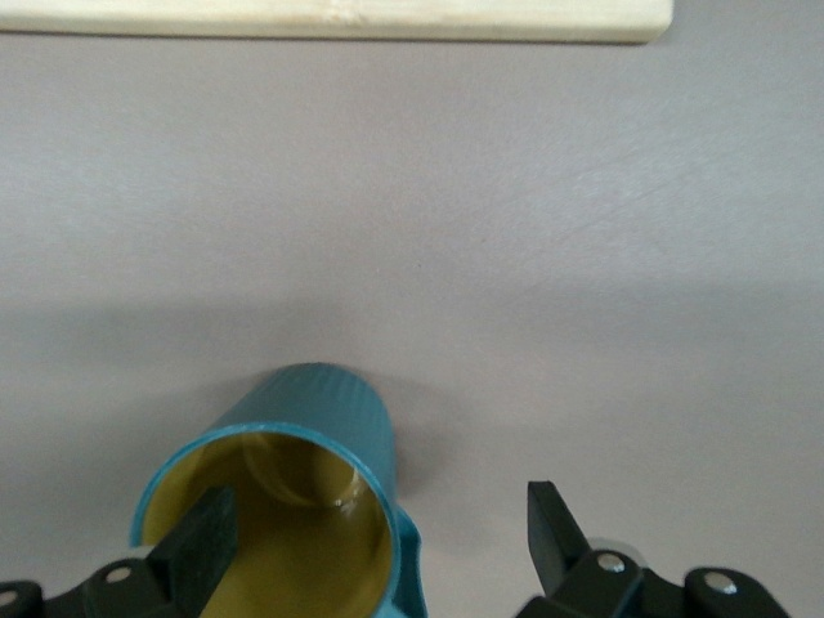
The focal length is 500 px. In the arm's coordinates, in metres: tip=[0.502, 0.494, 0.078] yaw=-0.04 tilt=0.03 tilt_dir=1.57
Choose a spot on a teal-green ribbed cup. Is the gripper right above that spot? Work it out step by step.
Teal-green ribbed cup: pixel (316, 431)
Where the gripper would land: (382, 492)
Offset right in the picture ≈ -0.019 m
Offset up in the picture ≈ 0.023 m
Picture right, in the arm's axes = (cos(yaw), sin(yaw)) = (cos(-0.04), sin(-0.04)) = (0.999, -0.040)
Picture up, in the arm's axes = (-sin(yaw), cos(yaw)) = (0.040, 0.999)
Move = offset right × picture right + offset up × picture up = -0.019 × (0.999, -0.040) + 0.023 × (0.040, 0.999) = (-0.018, 0.024) m
Goal = tip + move = (0.502, 0.494) + (-0.018, 0.024) = (0.484, 0.518) m
Length of the move = √((-0.018)² + 0.024²) = 0.030 m
Lined up (within 0.02 m)? 0.030 ≥ 0.02, so no
